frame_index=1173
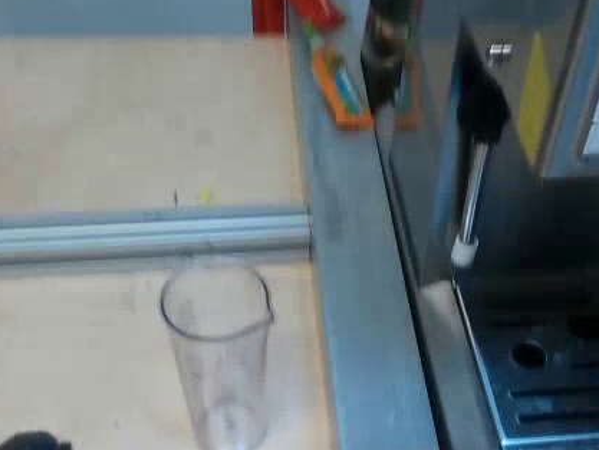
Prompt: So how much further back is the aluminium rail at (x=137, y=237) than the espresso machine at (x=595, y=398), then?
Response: 14 cm.

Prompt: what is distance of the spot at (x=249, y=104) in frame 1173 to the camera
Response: 73 cm.

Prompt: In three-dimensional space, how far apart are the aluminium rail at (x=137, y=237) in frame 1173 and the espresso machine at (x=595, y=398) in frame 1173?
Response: 31 cm.

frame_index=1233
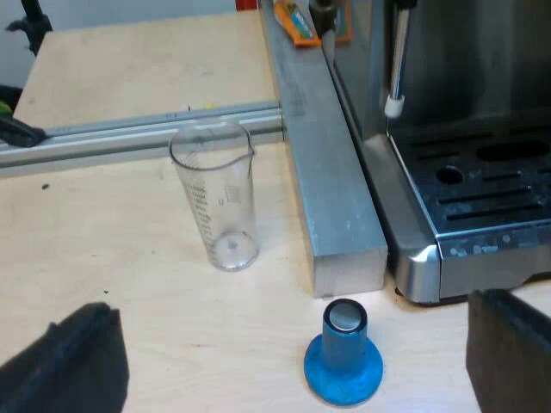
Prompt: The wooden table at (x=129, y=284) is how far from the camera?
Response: 40 cm.

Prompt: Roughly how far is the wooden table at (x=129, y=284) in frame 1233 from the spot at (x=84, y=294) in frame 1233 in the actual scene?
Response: 3 cm.

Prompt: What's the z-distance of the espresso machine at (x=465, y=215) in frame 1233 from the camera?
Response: 36 cm.

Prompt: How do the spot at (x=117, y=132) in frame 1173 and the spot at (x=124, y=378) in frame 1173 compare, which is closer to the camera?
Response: The spot at (x=124, y=378) in frame 1173.

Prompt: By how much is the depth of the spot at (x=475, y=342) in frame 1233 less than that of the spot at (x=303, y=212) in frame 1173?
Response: 48 cm.

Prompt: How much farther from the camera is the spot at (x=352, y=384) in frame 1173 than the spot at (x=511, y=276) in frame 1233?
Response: 11 cm.

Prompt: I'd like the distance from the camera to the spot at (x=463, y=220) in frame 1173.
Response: 47 cm.

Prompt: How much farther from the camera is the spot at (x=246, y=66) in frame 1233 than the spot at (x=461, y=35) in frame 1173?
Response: 19 cm.

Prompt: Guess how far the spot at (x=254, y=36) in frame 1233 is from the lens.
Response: 65 cm.

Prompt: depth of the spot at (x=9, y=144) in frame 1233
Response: 49 cm.

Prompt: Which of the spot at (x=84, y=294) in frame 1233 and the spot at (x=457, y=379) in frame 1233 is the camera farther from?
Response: The spot at (x=84, y=294) in frame 1233.

